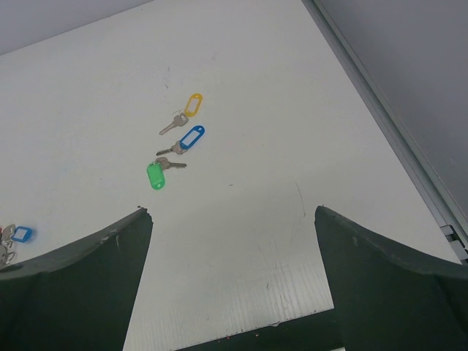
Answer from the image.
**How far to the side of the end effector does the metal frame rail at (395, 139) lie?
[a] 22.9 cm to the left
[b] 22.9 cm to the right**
b

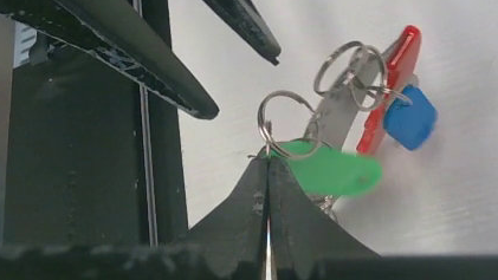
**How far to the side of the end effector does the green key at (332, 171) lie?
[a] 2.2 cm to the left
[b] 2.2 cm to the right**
b

